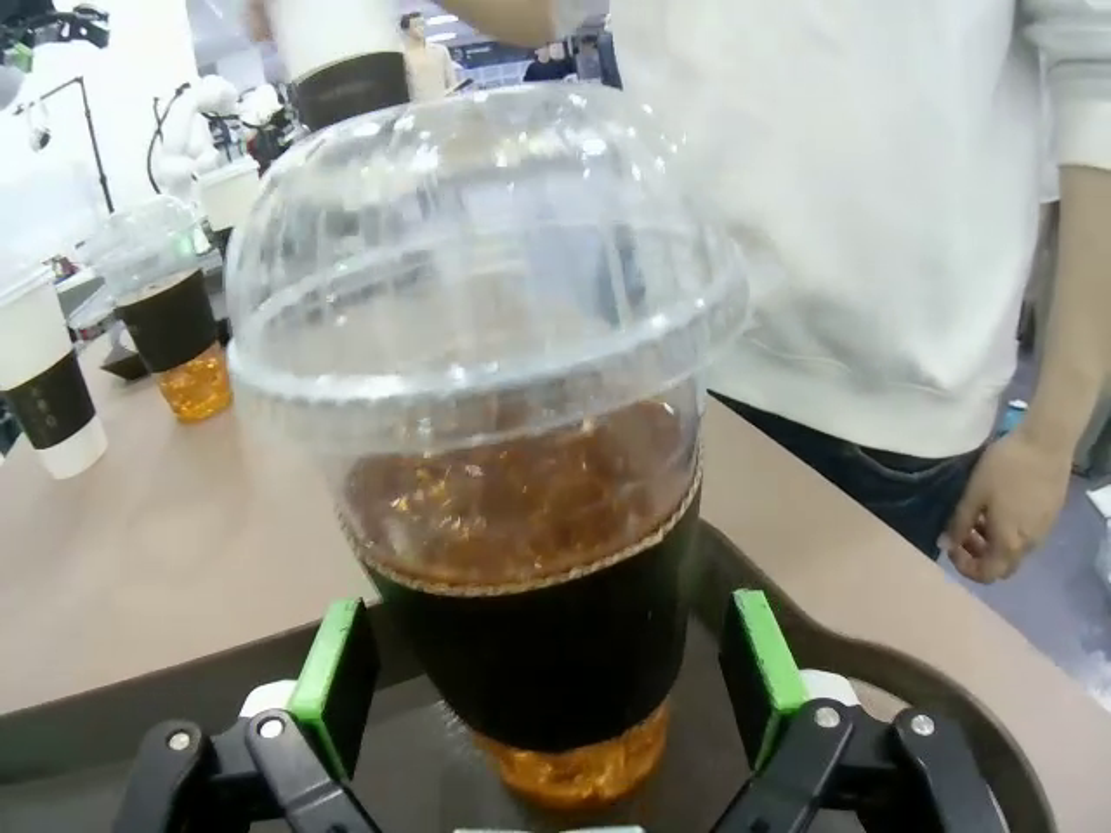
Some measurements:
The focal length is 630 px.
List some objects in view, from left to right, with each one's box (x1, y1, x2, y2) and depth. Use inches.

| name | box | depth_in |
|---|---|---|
| dark gray tray | [0, 526, 1054, 833] | 6.9 |
| clear plastic cup | [87, 196, 231, 423] | 14.2 |
| clear plastic cup | [226, 85, 746, 809] | 3.1 |

